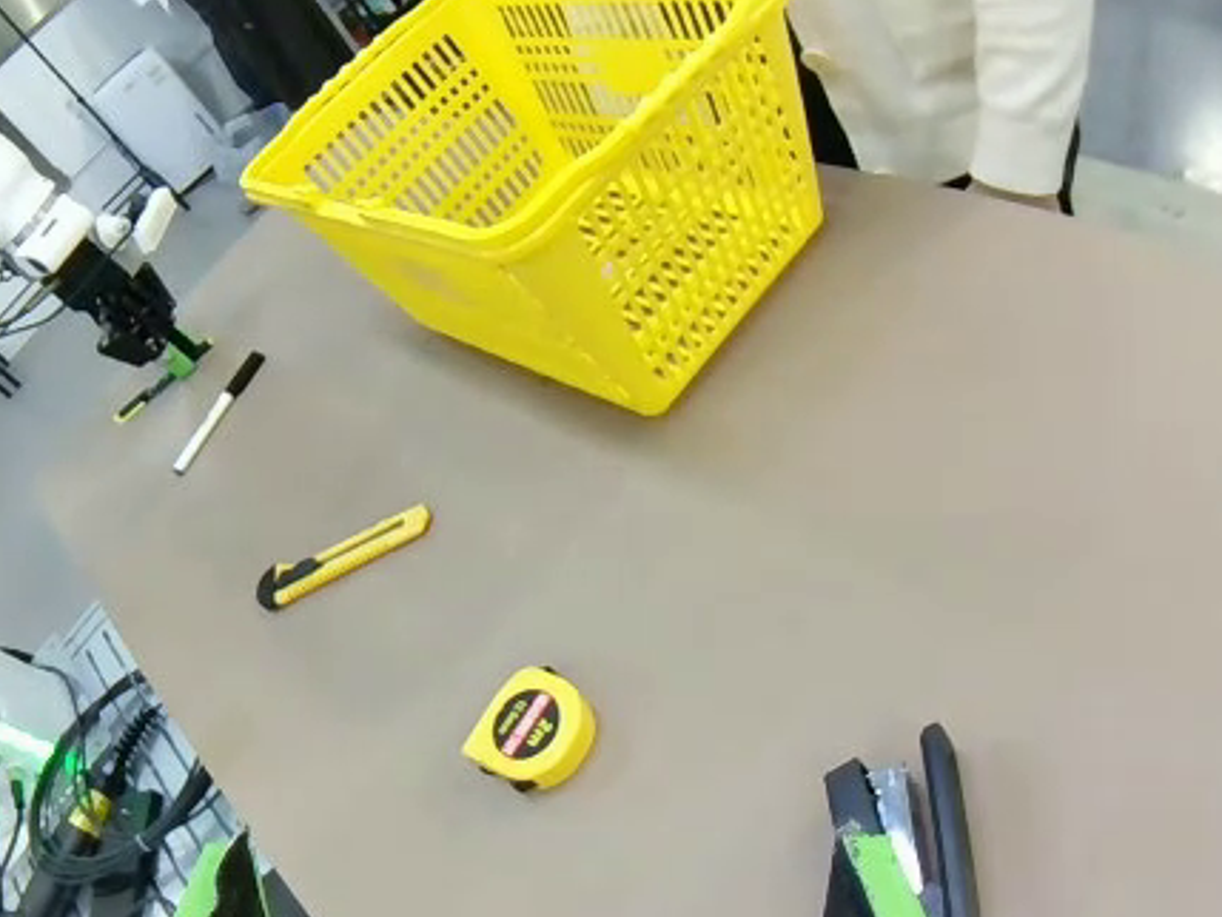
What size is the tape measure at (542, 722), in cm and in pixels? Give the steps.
True span ≈ 5.8 cm
Endpoints: (505, 780), (568, 685)
Span in the image = √((568 - 505)² + (780 - 685)²) = 114 px
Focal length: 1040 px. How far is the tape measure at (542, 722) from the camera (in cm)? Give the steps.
Depth = focal length × true span / span in the image = 1040 × 5.8 / 114 = 52.9 cm
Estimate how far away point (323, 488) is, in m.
0.767
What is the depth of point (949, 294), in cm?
56.1
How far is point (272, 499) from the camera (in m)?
0.792
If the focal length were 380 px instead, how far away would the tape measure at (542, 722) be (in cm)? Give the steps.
Depth = focal length × true span / span in the image = 380 × 5.8 / 114 = 19.3 cm
